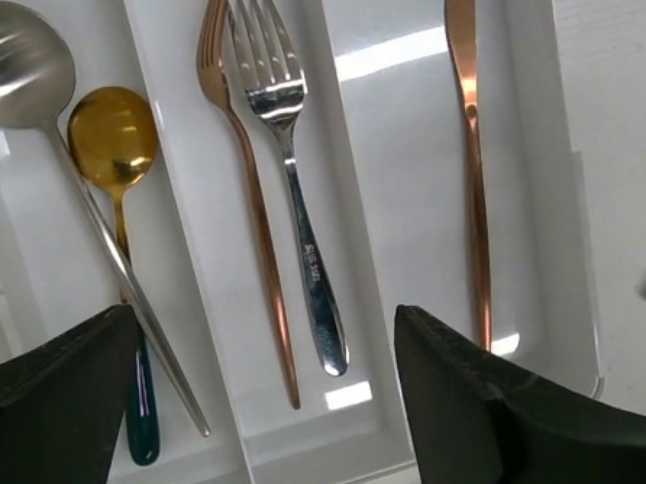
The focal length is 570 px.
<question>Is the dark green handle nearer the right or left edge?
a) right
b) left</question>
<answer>b) left</answer>
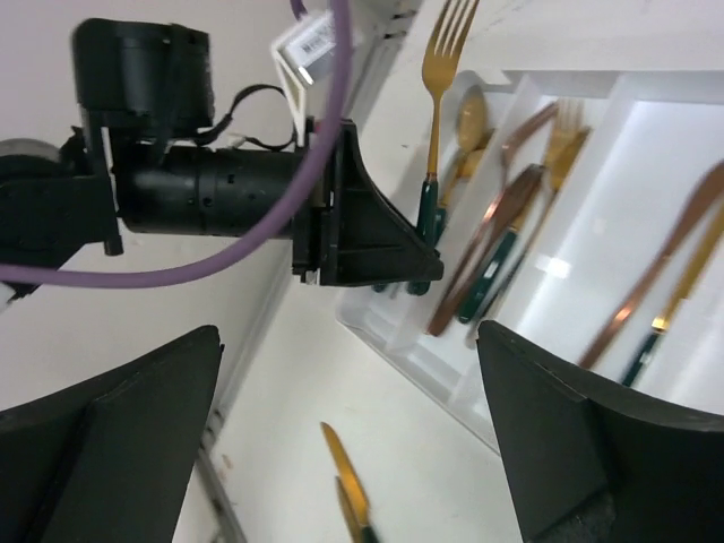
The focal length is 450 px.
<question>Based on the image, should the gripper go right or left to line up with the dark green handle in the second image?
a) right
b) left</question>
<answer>a) right</answer>
